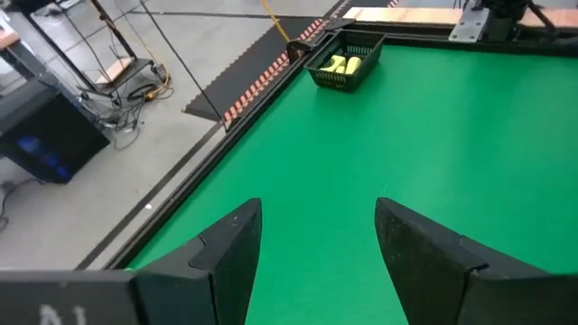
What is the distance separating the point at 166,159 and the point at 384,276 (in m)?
1.901

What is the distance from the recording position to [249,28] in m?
2.983

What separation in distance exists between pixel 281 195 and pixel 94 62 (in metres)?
3.183

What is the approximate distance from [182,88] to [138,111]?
16.68 inches

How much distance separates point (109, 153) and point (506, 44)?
2.448m

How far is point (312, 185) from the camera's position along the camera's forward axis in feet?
1.520

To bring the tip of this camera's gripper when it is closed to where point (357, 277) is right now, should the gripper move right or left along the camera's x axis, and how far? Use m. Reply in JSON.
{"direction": "right", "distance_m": 0.071}

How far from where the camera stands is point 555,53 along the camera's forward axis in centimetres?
50.1

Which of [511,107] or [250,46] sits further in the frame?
[250,46]

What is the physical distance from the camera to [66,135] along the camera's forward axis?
2094mm

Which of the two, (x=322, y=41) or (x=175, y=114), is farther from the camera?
(x=175, y=114)

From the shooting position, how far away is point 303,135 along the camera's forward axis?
541 millimetres

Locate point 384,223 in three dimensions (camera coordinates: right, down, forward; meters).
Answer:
(0.031, 0.019, 0.097)

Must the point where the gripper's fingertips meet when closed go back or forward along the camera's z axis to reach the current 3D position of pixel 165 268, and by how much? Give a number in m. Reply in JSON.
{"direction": "back", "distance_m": 0.049}

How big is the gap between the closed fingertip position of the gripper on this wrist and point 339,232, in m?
0.306

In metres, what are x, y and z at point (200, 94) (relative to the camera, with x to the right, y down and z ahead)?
(-0.756, -0.589, 2.422)

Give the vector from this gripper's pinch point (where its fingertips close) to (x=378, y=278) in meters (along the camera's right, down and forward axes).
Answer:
(0.095, 0.117, 0.240)

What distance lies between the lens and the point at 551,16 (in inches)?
21.53

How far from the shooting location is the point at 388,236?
0.093 m

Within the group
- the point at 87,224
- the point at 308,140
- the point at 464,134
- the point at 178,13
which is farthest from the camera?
the point at 178,13

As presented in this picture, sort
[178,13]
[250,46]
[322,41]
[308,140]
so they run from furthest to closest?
1. [178,13]
2. [250,46]
3. [322,41]
4. [308,140]

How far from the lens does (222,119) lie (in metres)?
2.021

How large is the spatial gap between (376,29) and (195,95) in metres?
2.021

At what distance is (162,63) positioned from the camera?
286.8 centimetres

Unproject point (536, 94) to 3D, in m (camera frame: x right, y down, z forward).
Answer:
(0.392, -0.114, 0.463)

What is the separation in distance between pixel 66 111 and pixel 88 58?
1185mm

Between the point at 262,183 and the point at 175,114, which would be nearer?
the point at 262,183
